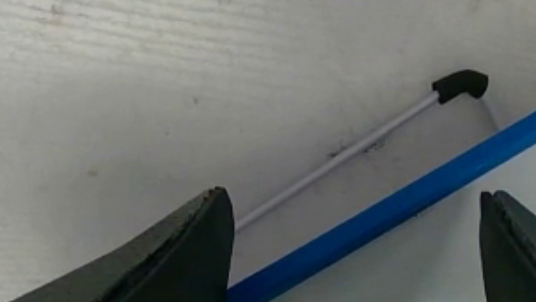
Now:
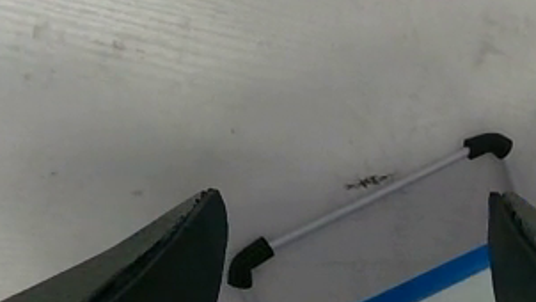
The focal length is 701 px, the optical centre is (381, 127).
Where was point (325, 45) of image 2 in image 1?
out of view
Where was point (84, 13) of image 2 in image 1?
out of view
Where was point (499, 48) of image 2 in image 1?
out of view
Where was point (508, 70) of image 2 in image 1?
[508, 16]
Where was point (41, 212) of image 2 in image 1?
out of view
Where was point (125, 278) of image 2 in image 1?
on the gripper
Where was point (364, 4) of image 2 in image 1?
out of view
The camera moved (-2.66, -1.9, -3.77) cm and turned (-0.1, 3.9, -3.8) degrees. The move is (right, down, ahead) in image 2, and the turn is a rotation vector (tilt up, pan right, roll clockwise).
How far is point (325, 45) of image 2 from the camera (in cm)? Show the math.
Same point in image 1: out of view, so can't triangulate
Depth ≈ 32.8 cm
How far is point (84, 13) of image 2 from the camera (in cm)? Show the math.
Same point in image 1: out of view, so can't triangulate
Depth ≈ 28.5 cm
